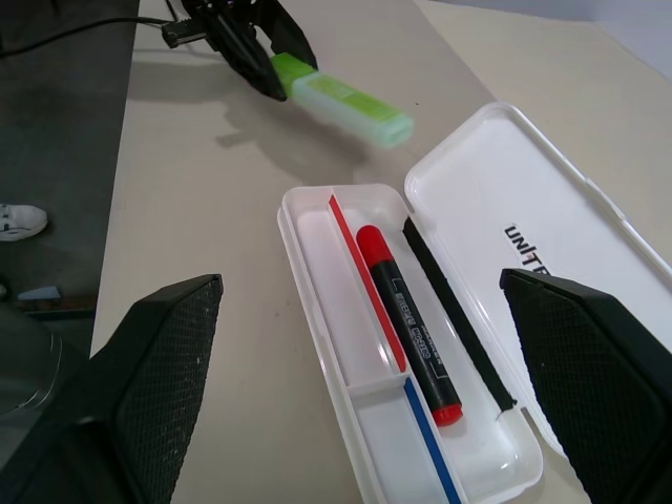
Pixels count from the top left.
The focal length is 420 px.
Operator: Please report the distance between the lens and point (427, 208). Measure in m. Roughly is fine.
Robot: 0.29
Operator: Please report the distance between the lens and point (236, 168). Measure in m. Roughly is fine.
Robot: 0.30
Operator: Please report the distance between the lens and point (166, 437). Measure in m. Roughly is fine.
Robot: 0.07
Operator: Please report the distance between the lens and point (377, 268). Measure in m. Roughly is fine.
Robot: 0.25
